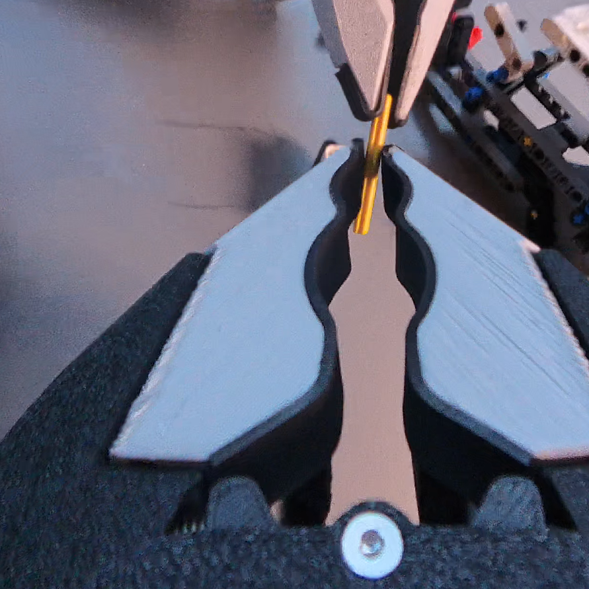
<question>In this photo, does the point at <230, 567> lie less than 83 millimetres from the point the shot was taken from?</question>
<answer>Yes.</answer>
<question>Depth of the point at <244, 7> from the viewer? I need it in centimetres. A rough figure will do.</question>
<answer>About 25 centimetres.</answer>
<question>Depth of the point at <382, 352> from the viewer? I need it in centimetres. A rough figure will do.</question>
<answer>Maybe 21 centimetres.</answer>
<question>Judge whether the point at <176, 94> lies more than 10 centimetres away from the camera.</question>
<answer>Yes.</answer>
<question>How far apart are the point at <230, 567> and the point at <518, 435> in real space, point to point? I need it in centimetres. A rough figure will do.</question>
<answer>Just about 4 centimetres.</answer>
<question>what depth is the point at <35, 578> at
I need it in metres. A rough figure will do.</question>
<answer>The point at <35, 578> sits about 0.06 metres away.</answer>
